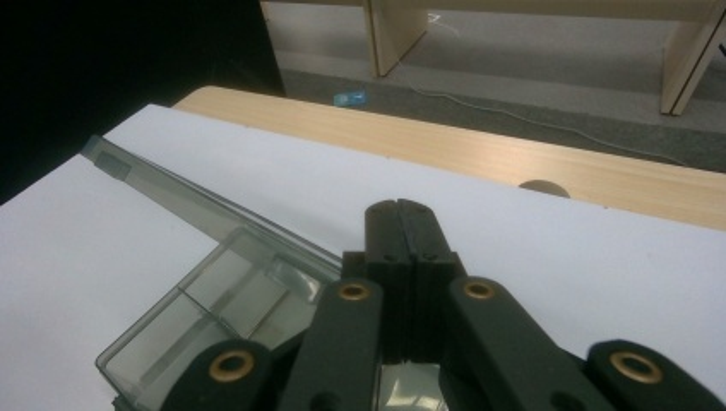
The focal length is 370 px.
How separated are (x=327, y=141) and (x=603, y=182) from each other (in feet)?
0.98

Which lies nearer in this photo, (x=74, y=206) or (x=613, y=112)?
(x=74, y=206)

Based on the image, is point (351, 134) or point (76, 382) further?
point (351, 134)

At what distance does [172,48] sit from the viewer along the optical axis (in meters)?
1.05

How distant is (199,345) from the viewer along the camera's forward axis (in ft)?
0.77

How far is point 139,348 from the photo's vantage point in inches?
9.30

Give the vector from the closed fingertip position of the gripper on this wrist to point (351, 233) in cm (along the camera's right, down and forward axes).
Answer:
(-1.8, 1.8, 21.5)

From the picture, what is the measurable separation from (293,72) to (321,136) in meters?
1.70

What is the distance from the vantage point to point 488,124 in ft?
4.89

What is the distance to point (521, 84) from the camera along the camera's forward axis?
165.5 cm

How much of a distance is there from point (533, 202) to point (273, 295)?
0.23 meters

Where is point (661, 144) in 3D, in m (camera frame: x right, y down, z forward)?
(1.042, -0.214, 1.287)

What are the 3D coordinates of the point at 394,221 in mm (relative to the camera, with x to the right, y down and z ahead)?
(9, 4, 105)

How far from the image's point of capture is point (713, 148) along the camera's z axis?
4.067ft

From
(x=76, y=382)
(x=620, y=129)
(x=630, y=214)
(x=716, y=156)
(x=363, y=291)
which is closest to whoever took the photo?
(x=363, y=291)

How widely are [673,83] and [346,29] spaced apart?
5.578ft

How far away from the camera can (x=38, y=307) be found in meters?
0.32

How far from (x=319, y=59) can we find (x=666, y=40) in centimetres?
167.9

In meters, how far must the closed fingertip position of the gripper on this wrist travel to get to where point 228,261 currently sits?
0.20

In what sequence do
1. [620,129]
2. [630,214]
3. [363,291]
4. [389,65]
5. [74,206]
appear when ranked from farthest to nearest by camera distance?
1. [389,65]
2. [620,129]
3. [74,206]
4. [630,214]
5. [363,291]

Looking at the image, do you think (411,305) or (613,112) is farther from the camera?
(613,112)

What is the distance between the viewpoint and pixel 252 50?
1317mm

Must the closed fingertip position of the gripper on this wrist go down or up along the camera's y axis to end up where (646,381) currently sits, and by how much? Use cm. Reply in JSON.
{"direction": "down", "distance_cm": 1.8}

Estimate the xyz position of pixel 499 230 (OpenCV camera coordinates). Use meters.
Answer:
(0.113, 0.020, 0.308)

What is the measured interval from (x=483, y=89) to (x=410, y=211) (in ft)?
5.63

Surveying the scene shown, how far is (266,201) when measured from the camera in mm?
373

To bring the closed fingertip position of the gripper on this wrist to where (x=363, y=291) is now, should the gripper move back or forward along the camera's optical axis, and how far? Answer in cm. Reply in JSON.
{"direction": "back", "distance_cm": 4.0}
